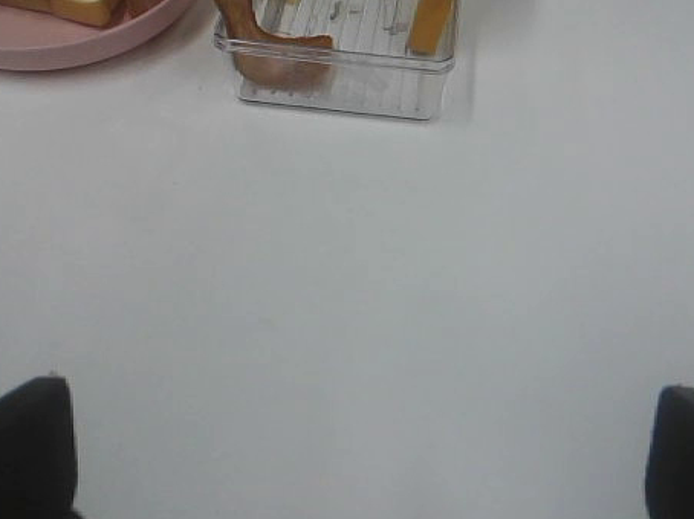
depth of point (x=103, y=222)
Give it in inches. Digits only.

15.9

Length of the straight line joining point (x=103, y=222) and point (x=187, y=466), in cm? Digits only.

14.2

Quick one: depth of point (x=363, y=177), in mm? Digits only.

420

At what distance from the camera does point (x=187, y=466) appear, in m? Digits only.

0.333

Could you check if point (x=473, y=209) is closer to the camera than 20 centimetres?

no

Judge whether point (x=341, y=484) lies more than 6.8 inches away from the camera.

yes

